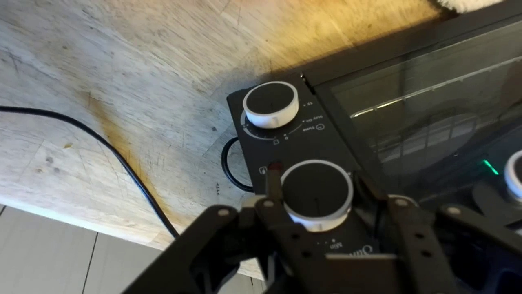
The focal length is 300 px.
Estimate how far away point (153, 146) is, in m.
0.316
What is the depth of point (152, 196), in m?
0.359
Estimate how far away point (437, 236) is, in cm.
11.6
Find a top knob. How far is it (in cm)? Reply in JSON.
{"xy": [270, 101], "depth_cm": 21.9}
